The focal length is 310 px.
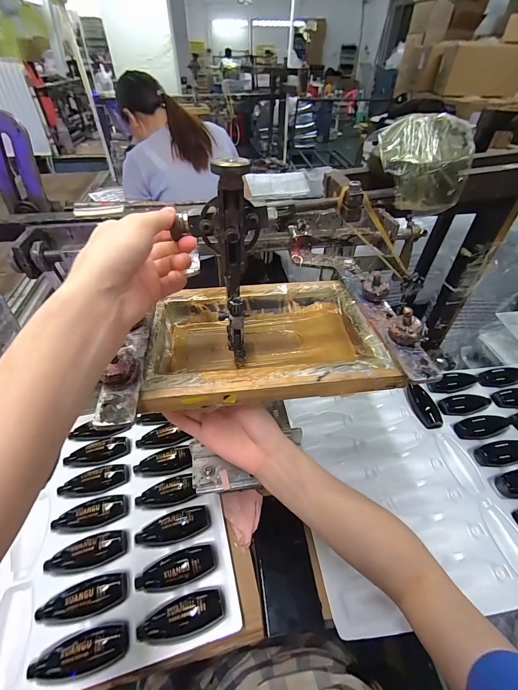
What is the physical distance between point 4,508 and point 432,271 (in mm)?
1510

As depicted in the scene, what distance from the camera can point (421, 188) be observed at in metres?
0.278

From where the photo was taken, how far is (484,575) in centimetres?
41.6

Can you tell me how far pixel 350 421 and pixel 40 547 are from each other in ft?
1.707

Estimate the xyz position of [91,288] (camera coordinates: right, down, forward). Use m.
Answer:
(-0.100, -0.034, 0.185)

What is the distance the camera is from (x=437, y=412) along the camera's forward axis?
578mm

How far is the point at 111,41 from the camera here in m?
1.637

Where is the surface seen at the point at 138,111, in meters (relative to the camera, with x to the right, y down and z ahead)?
(-0.444, -0.865, 1.144)

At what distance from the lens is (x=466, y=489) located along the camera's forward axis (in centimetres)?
49.8

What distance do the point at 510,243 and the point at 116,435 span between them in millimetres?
1601

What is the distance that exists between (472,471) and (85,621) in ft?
1.978

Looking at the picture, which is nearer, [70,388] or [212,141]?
[70,388]

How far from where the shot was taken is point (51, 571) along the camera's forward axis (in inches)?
16.49

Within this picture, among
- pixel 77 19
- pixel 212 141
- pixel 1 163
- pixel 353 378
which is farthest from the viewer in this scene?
pixel 77 19

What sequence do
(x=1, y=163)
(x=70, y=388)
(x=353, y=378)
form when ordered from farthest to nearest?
(x=1, y=163)
(x=353, y=378)
(x=70, y=388)

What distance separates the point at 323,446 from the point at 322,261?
1.053 ft

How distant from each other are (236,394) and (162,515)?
0.320 m

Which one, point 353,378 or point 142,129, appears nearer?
point 353,378

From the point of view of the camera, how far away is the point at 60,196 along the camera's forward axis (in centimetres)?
208.8

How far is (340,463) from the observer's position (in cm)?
52.8

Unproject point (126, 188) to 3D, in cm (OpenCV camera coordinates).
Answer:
(-49.4, -58.3, 115.5)

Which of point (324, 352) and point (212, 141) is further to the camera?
point (212, 141)

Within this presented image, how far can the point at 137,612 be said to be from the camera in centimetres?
39.0
